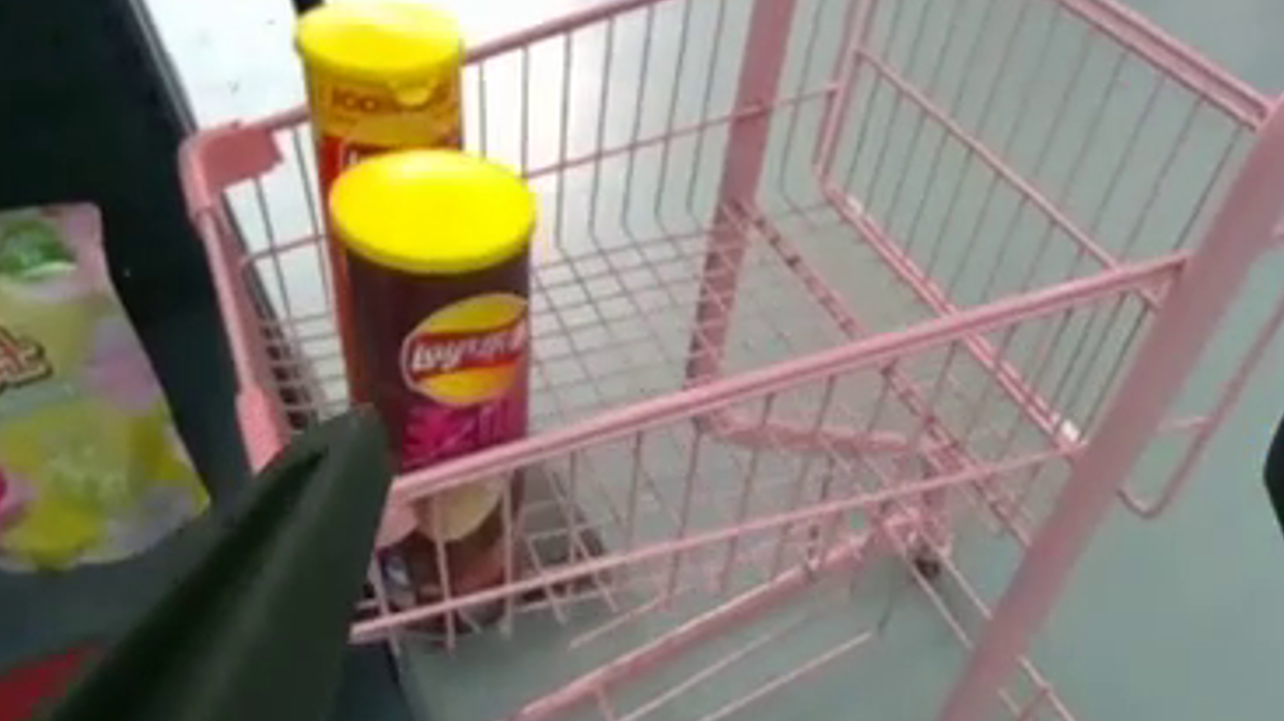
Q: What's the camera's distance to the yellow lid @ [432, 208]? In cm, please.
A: About 38.6 centimetres.
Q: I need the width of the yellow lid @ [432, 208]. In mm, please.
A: About 66 millimetres.
